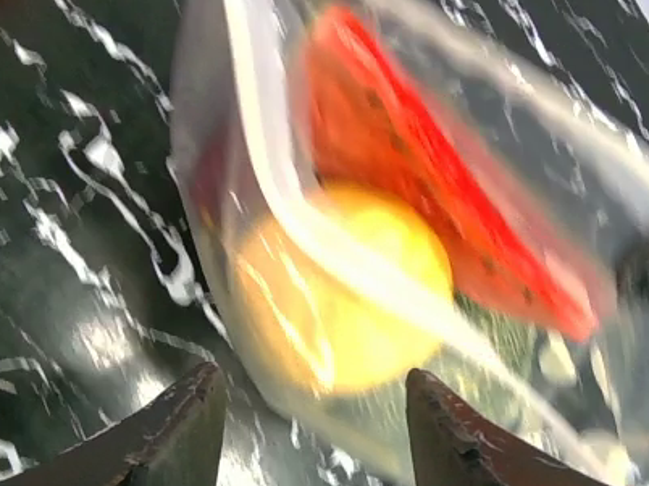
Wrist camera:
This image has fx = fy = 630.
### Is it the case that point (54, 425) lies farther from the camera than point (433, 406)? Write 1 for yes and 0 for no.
1

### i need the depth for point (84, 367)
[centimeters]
Approx. 30.9 cm.

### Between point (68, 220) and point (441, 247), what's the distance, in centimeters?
Approx. 19.6 cm.

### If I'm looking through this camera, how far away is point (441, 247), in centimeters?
Approx. 21.9 cm.

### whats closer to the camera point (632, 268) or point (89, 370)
Point (632, 268).

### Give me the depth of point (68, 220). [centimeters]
Approx. 31.7 cm.

